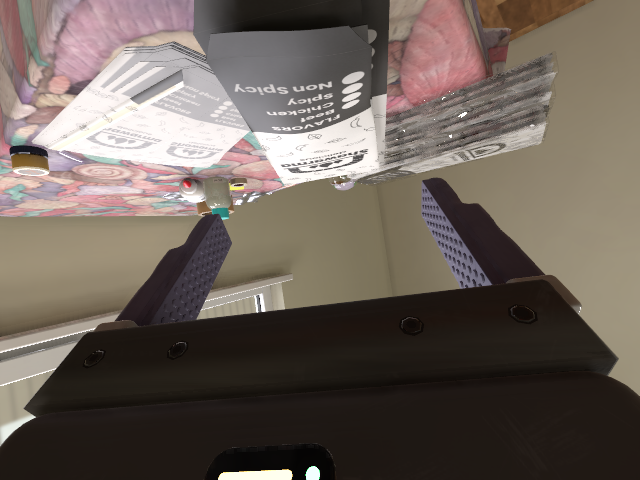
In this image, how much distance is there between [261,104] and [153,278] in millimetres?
88

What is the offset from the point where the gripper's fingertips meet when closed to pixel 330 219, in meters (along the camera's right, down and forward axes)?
(0.061, -0.105, 1.542)

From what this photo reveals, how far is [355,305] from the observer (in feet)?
0.214

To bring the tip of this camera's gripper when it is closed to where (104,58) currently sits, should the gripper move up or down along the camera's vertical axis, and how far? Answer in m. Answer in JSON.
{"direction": "up", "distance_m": 0.130}

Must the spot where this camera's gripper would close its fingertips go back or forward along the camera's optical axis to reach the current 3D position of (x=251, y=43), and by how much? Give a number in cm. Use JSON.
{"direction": "back", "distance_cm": 5.9}

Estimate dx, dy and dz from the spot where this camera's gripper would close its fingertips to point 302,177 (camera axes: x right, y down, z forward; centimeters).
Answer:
(-1.9, -5.5, 16.8)

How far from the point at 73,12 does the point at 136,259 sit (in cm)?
90.0

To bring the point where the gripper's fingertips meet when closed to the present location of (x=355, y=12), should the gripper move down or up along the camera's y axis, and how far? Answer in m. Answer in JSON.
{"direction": "up", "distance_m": 0.065}

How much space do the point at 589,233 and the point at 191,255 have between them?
6.017ft

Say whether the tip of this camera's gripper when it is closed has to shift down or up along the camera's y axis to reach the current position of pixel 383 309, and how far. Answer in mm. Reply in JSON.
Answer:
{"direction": "down", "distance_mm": 29}

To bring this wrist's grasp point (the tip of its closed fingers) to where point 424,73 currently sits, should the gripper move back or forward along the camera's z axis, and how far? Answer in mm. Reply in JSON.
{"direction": "forward", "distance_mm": 169}

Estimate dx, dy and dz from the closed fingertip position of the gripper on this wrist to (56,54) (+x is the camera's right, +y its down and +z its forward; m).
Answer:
(-0.198, -0.126, 0.068)

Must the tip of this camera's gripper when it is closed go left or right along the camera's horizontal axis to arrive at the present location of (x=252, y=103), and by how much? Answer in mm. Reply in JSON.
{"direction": "left", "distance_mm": 31}

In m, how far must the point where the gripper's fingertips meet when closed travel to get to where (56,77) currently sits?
0.268

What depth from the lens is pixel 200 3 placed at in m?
0.089

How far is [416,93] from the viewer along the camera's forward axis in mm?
365

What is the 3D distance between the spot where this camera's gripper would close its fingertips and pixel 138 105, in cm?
26.1

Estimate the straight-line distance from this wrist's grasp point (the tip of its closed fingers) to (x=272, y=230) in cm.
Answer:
123.9

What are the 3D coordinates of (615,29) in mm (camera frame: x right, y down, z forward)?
(1289, -918, 1273)

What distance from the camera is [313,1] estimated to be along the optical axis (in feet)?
0.309
